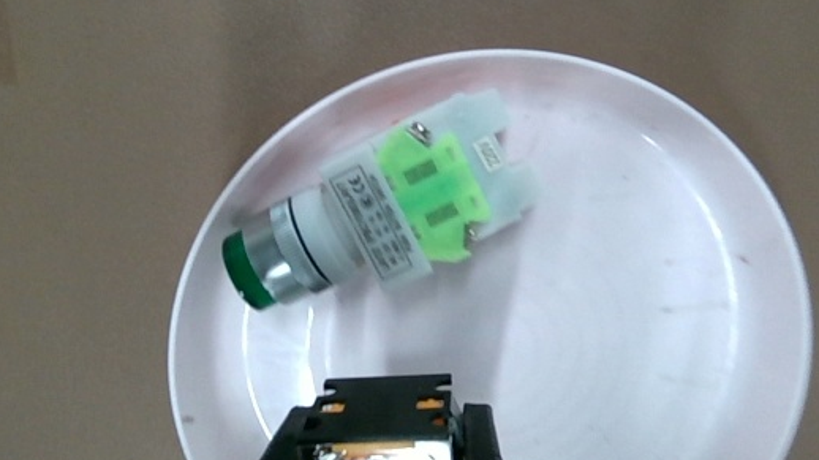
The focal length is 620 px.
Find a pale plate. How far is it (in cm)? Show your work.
Position in the image: (630, 328)
Endpoints: (195, 242), (810, 320)
Size in the image = sqrt((810 - 195)^2 + (320 - 242)^2) = 620 px
Physical size: about 17.5 cm
Depth = focal length * physical size / size in the image = 620 * 17.5 / 620 = 17.5 cm
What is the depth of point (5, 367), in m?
0.187
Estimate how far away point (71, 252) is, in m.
0.180
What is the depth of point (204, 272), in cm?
16.9
